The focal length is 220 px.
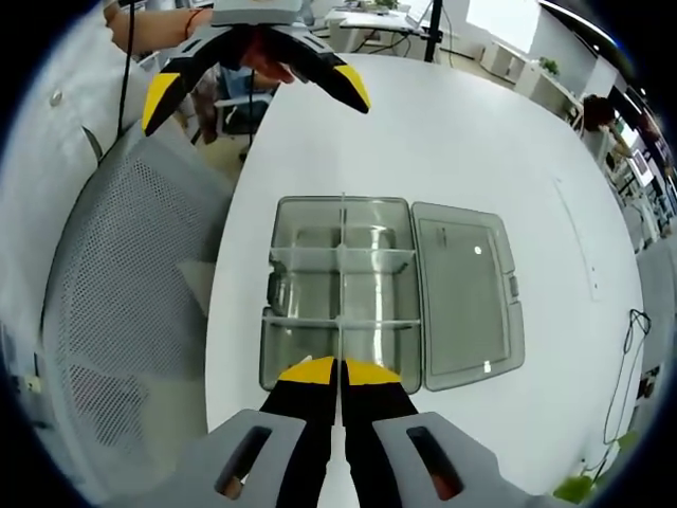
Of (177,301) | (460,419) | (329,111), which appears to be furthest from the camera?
(329,111)

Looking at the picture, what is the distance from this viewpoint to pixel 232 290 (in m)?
0.21

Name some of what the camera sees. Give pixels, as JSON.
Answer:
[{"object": "grey mesh-backed chair", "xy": [128, 319]}]

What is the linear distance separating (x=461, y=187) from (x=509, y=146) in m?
0.21

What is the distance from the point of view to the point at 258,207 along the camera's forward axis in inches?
9.53

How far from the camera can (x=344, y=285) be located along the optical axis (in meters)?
0.20

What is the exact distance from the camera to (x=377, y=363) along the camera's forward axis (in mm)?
179

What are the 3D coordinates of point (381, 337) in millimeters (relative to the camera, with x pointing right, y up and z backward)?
(37, -70, -188)

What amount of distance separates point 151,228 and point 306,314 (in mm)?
183

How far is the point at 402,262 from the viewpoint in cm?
18.5

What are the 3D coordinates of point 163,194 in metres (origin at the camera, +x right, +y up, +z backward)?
(-0.186, 0.069, -0.176)

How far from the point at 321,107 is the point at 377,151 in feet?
0.49

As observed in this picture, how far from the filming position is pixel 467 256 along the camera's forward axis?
0.622ft

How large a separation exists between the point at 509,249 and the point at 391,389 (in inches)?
7.96

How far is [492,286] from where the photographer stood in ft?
0.59

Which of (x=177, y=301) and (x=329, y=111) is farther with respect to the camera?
(x=329, y=111)

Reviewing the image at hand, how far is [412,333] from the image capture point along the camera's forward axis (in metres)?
0.17

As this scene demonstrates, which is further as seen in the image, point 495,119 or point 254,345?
point 495,119
